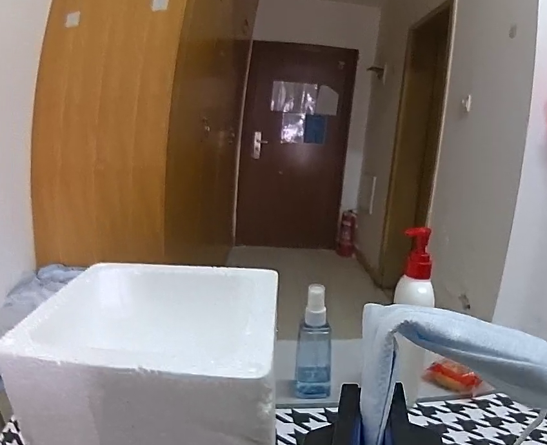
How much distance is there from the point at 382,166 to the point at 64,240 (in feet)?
8.041

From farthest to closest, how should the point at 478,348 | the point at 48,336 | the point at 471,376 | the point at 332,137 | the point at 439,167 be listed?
the point at 332,137 → the point at 439,167 → the point at 471,376 → the point at 48,336 → the point at 478,348

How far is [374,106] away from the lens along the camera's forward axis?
3532mm

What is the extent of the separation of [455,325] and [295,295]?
2.707 m

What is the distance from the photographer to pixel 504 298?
4.396ft

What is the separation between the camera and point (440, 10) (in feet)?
6.721

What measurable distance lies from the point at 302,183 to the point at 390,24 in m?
1.753

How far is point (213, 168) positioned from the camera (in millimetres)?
2467

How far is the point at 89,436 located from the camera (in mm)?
196

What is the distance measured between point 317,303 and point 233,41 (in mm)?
2575

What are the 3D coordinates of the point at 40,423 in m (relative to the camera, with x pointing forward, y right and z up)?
(0.197, -0.157, -0.112)

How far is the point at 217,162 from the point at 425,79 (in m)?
1.573

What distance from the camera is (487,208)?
147.7 cm

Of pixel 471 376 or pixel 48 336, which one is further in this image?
pixel 471 376

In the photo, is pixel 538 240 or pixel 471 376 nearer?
pixel 471 376

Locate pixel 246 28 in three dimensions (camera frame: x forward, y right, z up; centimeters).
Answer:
(309.3, -31.2, 164.3)

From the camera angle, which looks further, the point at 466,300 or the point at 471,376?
the point at 466,300

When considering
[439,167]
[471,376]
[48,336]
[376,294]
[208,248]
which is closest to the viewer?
[48,336]

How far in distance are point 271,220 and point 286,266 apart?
27.18 inches

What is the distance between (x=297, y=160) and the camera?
3.884 m

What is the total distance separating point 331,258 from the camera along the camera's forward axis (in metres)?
3.708

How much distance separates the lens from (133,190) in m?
1.386

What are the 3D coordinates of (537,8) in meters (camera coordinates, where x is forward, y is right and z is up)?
(1.130, 0.927, 0.898)
